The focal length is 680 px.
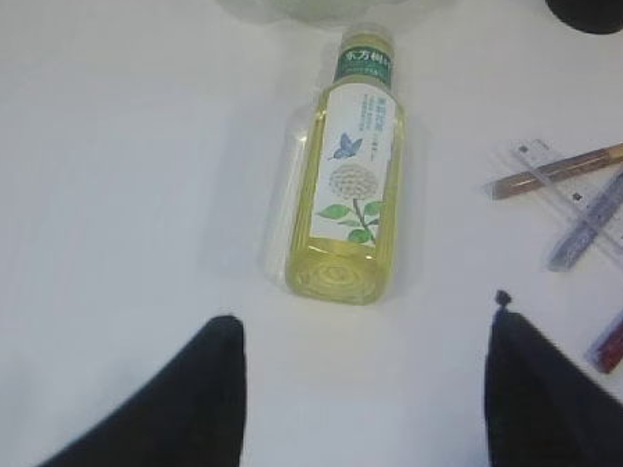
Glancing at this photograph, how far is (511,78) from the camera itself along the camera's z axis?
1.745 feet

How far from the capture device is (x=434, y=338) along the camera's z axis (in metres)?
0.415

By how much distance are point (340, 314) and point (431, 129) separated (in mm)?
164

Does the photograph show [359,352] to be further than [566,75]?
No

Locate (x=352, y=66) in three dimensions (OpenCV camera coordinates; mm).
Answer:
(28, -113, 455)

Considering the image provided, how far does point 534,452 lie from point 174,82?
440 millimetres

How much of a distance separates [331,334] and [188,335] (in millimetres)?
82

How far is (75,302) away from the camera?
40.5 centimetres

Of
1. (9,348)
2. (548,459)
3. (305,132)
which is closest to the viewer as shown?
(548,459)

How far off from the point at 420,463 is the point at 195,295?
6.26 inches

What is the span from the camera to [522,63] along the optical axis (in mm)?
542

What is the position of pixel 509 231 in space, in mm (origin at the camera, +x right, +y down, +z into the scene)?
(135, -1, 460)

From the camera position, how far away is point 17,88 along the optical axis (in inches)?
18.67

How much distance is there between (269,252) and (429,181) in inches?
4.93

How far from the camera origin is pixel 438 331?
0.418m

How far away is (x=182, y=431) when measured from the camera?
0.086 m

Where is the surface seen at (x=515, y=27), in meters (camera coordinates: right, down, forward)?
(0.173, -0.175, 0.563)

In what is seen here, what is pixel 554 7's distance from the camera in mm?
577

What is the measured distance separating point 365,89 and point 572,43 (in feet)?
0.785

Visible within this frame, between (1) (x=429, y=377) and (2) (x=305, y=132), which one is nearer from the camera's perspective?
(1) (x=429, y=377)

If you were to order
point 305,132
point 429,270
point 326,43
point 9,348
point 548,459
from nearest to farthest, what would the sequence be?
point 548,459 < point 9,348 < point 429,270 < point 305,132 < point 326,43

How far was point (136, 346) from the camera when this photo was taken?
15.59 inches

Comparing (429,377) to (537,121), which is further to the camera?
(537,121)
